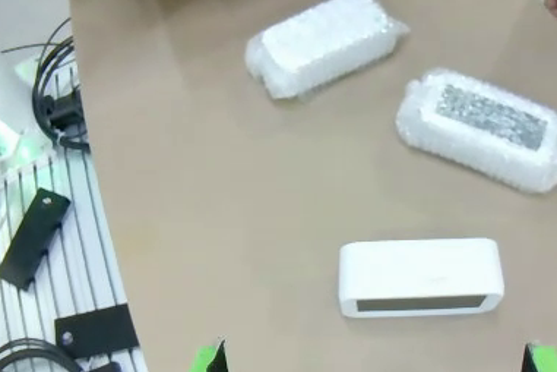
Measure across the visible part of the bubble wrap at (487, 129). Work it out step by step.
True size ≈ 8.7 cm
Edge pixels: (472, 167), (503, 89)
Size in the image = √((503 - 472)² + (167 - 89)²) = 84 px
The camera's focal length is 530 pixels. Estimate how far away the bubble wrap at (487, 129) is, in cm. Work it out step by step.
Depth = focal length · true size / size in the image = 530 · 8.7 / 84 = 54.9 cm
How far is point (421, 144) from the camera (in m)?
0.533
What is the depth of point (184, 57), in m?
0.626
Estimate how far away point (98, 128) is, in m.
0.587
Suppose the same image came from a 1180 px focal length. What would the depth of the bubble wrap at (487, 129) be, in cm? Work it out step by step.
Depth = focal length · true size / size in the image = 1180 · 8.7 / 84 = 122.2 cm
